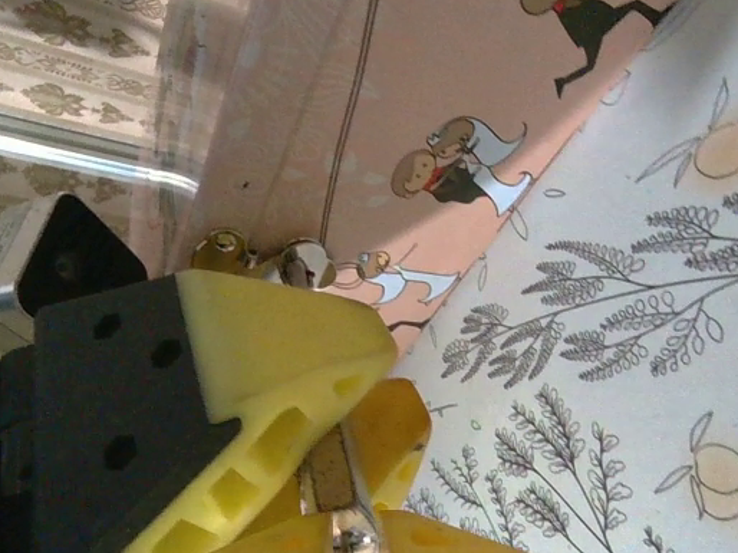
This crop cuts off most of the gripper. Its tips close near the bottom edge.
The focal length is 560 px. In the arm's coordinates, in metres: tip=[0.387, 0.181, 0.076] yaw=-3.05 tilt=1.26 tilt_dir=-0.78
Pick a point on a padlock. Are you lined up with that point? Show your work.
Padlock: at (338, 481)
Spot straight below the gripper: (355, 539)
Gap right in the picture ≈ -0.001 m
Gap up in the picture ≈ 0.010 m
Picture right, in the arm's axes = (cos(yaw), sin(yaw)) = (cos(-3.05), sin(-3.05)) = (-0.996, -0.091)
Picture up, in the arm's axes = (-sin(yaw), cos(yaw)) = (0.091, -0.996)
Move = gap right * picture right + gap up * picture up = -0.001 * (-0.996, -0.091) + 0.010 * (0.091, -0.996) = (0.002, -0.010) m
New position = tip + move = (0.387, 0.181) + (0.002, -0.010) = (0.389, 0.171) m
Distance to move = sqrt(0.002^2 + (-0.010)^2) = 0.010 m
Lined up (within 0.02 m)? 0.010 < 0.02, so yes
